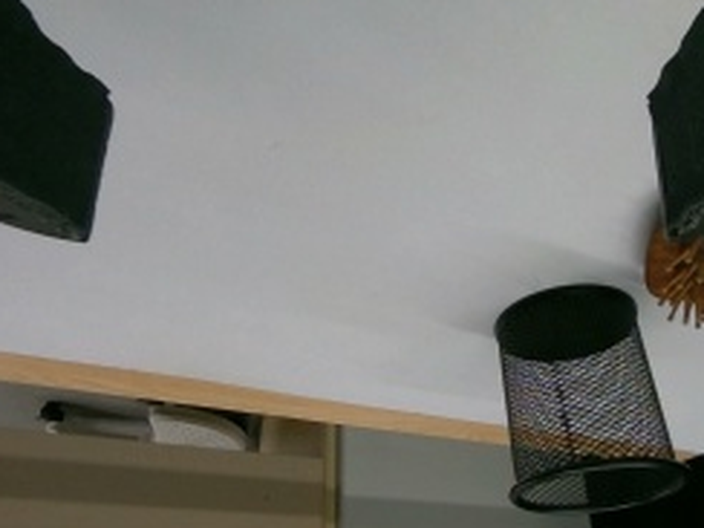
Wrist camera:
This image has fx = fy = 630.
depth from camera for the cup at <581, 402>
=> 28.9 centimetres
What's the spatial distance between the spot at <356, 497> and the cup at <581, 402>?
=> 130.3 centimetres
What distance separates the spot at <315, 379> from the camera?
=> 42.0 centimetres
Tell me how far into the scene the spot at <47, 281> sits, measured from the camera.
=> 31.9 centimetres
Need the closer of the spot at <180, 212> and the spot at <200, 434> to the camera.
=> the spot at <180, 212>
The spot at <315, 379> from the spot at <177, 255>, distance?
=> 15.4 centimetres
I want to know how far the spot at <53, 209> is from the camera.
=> 8.8 centimetres
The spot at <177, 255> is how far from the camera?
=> 30.1 centimetres
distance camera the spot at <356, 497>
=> 149.5 centimetres
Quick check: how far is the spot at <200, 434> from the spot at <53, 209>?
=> 198.9 centimetres
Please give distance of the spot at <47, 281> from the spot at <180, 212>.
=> 9.1 centimetres
